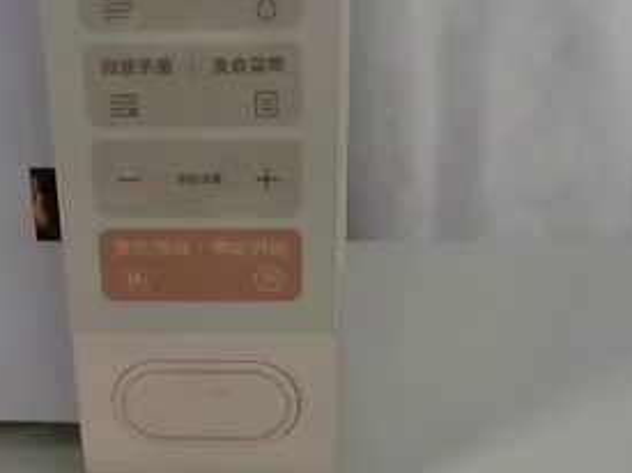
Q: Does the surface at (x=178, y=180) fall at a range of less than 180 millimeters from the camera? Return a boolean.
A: False
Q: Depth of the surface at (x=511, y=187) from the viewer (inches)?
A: 23.1
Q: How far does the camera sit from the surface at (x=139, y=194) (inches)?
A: 10.0
